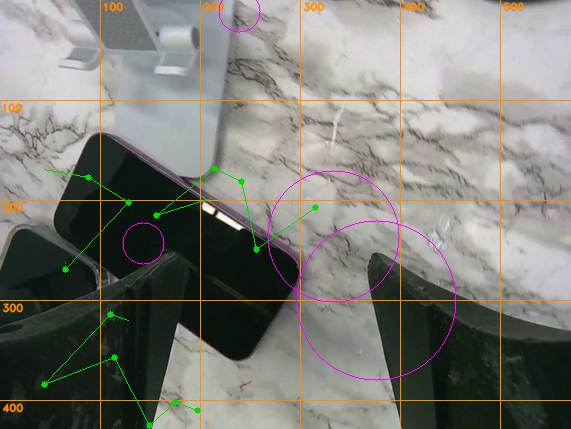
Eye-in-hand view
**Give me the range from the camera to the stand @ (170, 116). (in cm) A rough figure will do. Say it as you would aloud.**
Twenty centimetres.

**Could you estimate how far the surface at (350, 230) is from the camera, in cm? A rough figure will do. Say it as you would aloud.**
Nineteen centimetres.

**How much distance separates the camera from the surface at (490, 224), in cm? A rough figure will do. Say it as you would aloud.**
Eighteen centimetres.

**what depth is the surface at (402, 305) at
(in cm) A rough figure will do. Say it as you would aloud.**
Ten centimetres.

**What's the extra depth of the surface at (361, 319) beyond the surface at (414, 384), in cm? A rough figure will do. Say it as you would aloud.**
Nine centimetres.

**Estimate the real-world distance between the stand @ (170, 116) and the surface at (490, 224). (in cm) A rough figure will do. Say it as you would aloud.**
Eighteen centimetres.

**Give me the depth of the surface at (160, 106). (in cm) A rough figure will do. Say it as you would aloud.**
Twenty centimetres.

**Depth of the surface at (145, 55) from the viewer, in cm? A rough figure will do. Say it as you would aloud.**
Twenty centimetres.

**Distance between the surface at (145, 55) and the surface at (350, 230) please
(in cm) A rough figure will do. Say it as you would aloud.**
Sixteen centimetres.

